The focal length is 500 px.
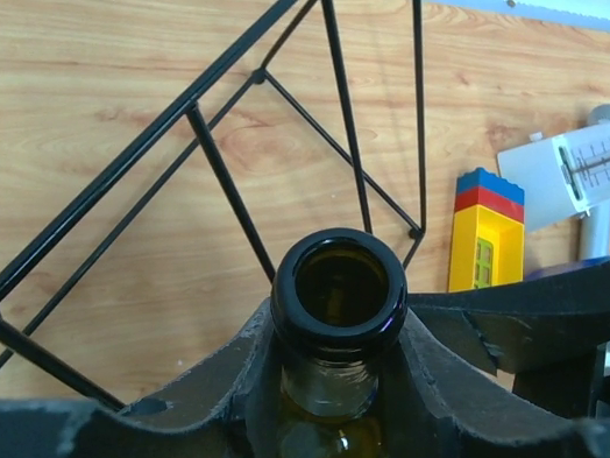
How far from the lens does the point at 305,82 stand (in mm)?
442

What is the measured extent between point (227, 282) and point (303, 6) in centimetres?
24.7

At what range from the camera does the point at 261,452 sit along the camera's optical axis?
85 mm

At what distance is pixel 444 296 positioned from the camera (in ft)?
0.609

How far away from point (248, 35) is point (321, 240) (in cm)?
10.2

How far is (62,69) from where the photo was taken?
354 mm

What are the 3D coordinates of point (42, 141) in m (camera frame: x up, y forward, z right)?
(0.056, 0.339, -0.169)

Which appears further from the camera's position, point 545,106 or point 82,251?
point 545,106

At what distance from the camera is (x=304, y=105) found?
43.7 centimetres

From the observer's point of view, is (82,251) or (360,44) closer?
(82,251)

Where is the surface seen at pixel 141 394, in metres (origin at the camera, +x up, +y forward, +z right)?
(-0.108, 0.330, -0.106)

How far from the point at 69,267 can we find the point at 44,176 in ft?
0.199

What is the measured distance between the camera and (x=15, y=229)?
321 mm

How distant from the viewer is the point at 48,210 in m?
0.331

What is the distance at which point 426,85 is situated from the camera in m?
0.510

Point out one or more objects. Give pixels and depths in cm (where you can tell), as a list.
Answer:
- black wire wine rack (188,108)
- uncorked wine bottle (340,332): 10.1 cm

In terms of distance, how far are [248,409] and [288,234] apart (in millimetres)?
330

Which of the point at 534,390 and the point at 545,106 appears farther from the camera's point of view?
the point at 545,106
